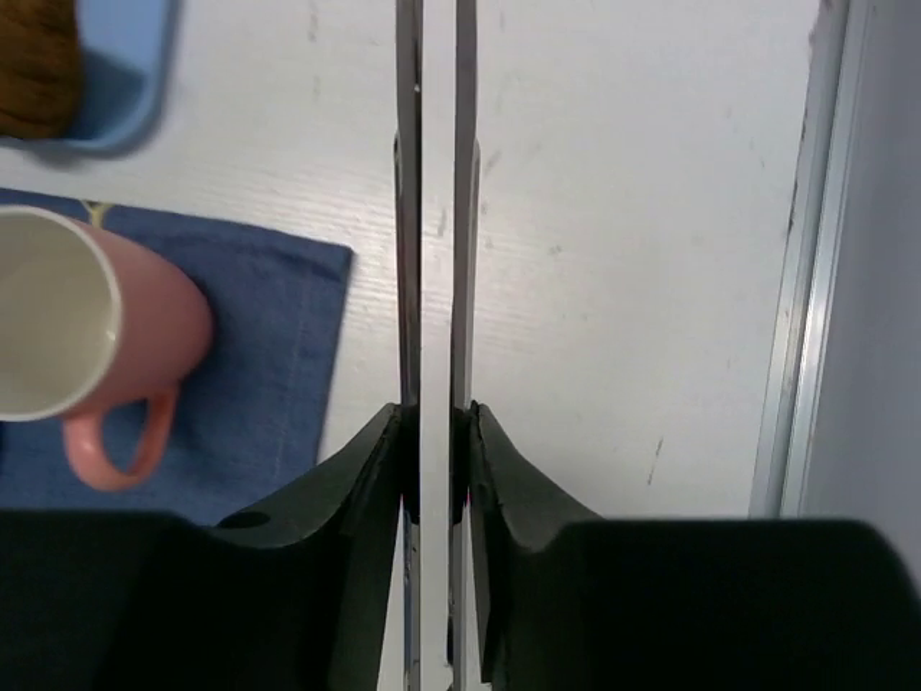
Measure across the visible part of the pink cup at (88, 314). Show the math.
True size: about 7.7 cm
Edge pixels: (44, 418), (121, 238)
Size in pixels = sqrt((121 - 44)^2 + (418 - 238)^2) = 196 px
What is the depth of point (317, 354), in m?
0.308
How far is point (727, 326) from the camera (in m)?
0.308
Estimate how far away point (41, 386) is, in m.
0.237
